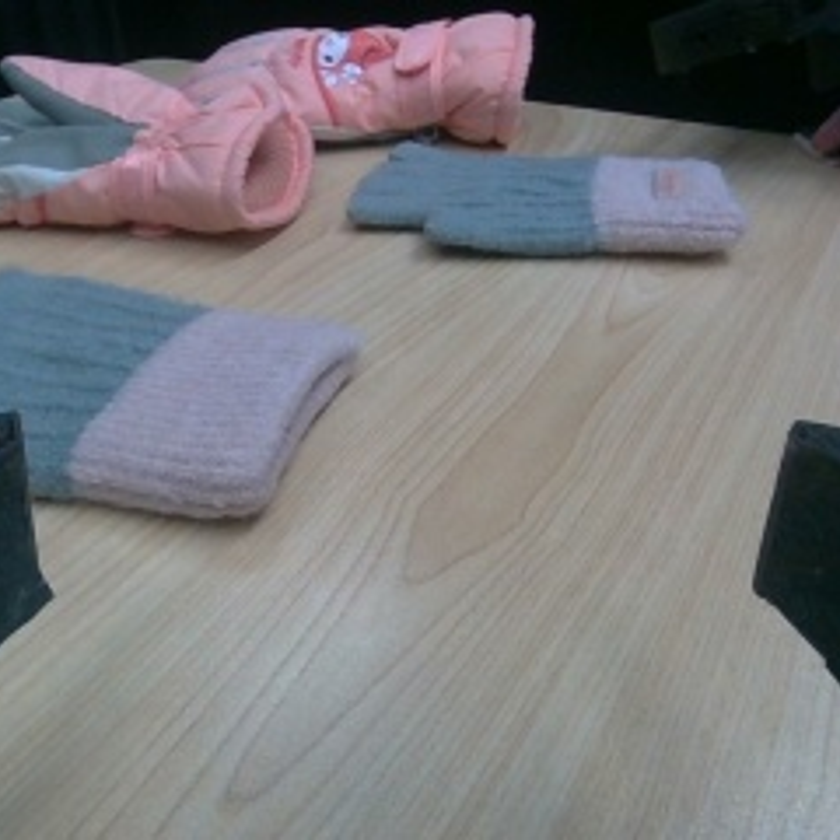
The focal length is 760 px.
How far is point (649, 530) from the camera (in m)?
0.18
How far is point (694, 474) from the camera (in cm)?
19.1
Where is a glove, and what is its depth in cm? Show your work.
Position in the image: (488, 201)
Edge pixels: (356, 192), (743, 216)
Span in pixels = sqrt((743 - 356)**2 + (216 - 192)**2) = 388 px
Physical span ~ 15.1 cm
Depth = focal length * physical span / span in pixels = 760 * 15.1 / 388 = 29.6 cm
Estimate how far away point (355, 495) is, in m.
0.19
